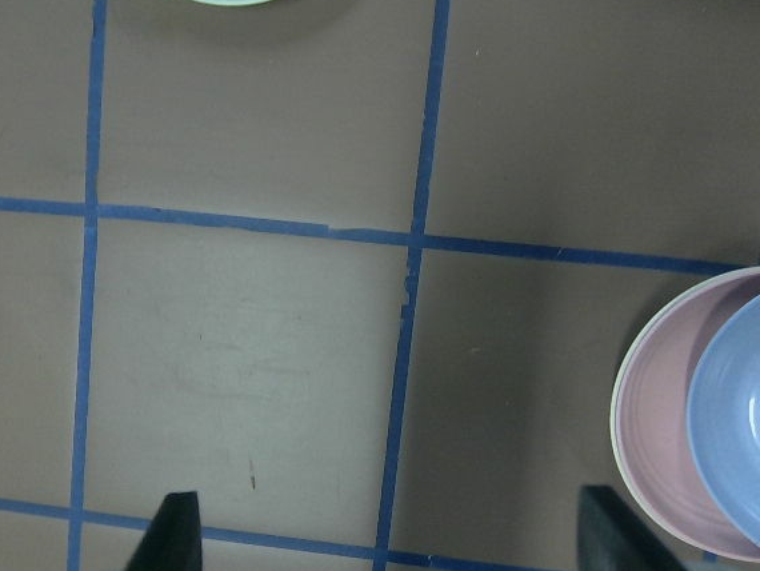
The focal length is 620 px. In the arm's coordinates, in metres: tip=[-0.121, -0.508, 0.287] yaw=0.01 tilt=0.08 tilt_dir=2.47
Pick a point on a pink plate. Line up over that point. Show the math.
Pink plate: at (660, 475)
Spot straight below the gripper: (383, 334)
Error right in the picture ~ 0.196 m
Error up in the picture ~ -0.104 m
Picture right, in the arm's axes = (cos(yaw), sin(yaw)) = (cos(0.01), sin(0.01)) = (1.000, 0.010)
Picture up, in the arm's axes = (-sin(yaw), cos(yaw)) = (-0.010, 1.000)
Move = error right * picture right + error up * picture up = 0.196 * (1.000, 0.010) + (-0.104) * (-0.010, 1.000) = (0.197, -0.102) m
New position = tip + move = (-0.121, -0.508) + (0.197, -0.102) = (0.076, -0.610) m
Length of the move = sqrt(0.197**2 + (-0.102)**2) = 0.222 m
Lined up already (within 0.02 m)? 0.222 >= 0.02, so no
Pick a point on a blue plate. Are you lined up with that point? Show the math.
Blue plate: at (723, 411)
Spot straight below the gripper: (383, 334)
Error right in the picture ~ 0.239 m
Error up in the picture ~ -0.058 m
Picture right, in the arm's axes = (cos(yaw), sin(yaw)) = (cos(0.01), sin(0.01)) = (1.000, 0.010)
Picture up, in the arm's axes = (-sin(yaw), cos(yaw)) = (-0.010, 1.000)
Move = error right * picture right + error up * picture up = 0.239 * (1.000, 0.010) + (-0.058) * (-0.010, 1.000) = (0.240, -0.056) m
New position = tip + move = (-0.121, -0.508) + (0.240, -0.056) = (0.119, -0.564) m
Length of the move = sqrt(0.240**2 + (-0.056)**2) = 0.246 m
Lined up (within 0.02 m)? 0.246 >= 0.02, so no
